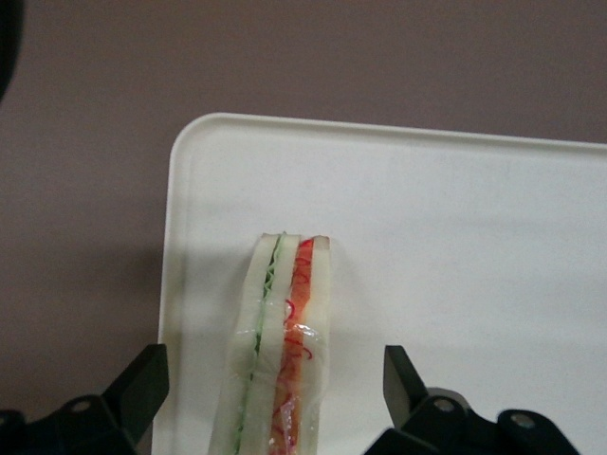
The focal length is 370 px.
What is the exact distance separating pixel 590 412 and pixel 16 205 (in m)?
0.433

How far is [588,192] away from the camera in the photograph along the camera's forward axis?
0.851 ft

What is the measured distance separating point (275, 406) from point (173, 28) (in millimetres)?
251

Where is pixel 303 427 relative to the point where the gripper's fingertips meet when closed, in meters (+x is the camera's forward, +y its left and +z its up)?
(0.011, -0.011, -0.040)

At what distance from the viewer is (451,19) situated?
10.09 inches

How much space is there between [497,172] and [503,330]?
0.113 meters

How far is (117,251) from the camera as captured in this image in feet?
0.845

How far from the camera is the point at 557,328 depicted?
26.1cm

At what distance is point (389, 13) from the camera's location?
0.256 metres

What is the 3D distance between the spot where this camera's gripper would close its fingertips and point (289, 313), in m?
0.048

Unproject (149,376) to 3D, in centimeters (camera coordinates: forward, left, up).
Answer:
(13.1, 5.6, -5.2)

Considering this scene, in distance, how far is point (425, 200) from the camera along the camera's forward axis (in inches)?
10.13

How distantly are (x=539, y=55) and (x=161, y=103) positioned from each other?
0.267 meters

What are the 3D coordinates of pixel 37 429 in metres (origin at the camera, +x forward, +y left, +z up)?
(0.102, 0.075, -0.055)

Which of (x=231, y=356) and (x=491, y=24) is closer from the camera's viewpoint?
(x=231, y=356)

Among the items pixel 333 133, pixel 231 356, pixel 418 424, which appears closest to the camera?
pixel 418 424

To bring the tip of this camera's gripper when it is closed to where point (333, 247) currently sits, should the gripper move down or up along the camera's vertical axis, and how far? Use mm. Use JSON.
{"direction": "up", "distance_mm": 42}

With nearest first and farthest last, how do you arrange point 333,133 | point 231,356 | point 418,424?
point 418,424, point 231,356, point 333,133

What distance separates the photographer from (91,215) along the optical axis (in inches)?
10.12

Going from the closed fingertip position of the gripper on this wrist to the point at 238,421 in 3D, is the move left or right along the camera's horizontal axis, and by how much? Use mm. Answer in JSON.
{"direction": "left", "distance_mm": 19}

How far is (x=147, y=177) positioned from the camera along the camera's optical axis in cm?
25.7

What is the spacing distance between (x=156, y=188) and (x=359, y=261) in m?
0.151

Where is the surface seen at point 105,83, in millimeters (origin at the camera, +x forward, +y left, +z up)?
(255, 140, 104)

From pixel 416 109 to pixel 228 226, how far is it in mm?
155

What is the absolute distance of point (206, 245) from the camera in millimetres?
256

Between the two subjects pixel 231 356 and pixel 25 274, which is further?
pixel 25 274
